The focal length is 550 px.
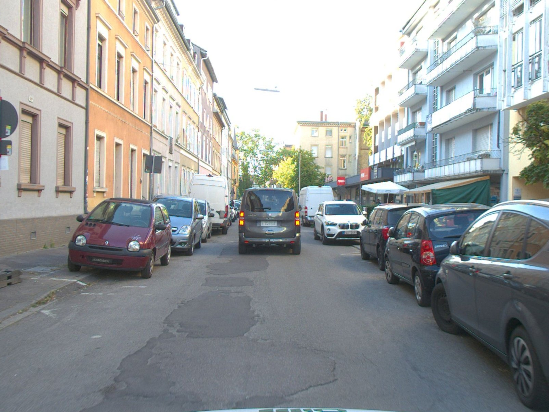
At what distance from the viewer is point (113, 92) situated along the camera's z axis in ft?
70.9

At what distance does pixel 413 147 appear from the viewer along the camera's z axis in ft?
133

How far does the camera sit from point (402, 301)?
9026 mm

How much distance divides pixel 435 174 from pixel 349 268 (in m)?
20.5

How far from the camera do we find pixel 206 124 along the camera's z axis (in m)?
54.8

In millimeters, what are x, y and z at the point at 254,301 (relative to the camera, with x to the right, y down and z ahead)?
(-316, 1437, 8761)

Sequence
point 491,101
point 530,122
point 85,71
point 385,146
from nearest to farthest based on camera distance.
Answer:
point 530,122 < point 85,71 < point 491,101 < point 385,146

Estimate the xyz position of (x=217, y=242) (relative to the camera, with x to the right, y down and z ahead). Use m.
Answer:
(-2.21, 1.36, 21.43)

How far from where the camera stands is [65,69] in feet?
55.4

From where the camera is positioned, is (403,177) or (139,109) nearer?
(139,109)

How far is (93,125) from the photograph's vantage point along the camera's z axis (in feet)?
62.8

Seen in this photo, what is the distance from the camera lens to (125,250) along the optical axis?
1038cm

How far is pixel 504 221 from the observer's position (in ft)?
17.5

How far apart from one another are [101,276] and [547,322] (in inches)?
345

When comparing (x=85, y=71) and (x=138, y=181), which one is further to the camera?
(x=138, y=181)

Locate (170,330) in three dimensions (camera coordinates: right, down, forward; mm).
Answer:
(-1256, 1428, 6684)

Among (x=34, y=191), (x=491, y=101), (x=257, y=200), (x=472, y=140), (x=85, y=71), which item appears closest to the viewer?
(x=34, y=191)

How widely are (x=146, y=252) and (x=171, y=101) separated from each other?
25519 millimetres

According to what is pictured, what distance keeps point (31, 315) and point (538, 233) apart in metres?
6.39

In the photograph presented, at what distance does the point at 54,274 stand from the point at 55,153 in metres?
6.02

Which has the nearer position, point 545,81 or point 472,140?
point 545,81

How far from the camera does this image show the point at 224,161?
79.9 m

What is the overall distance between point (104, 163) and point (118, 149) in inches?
101
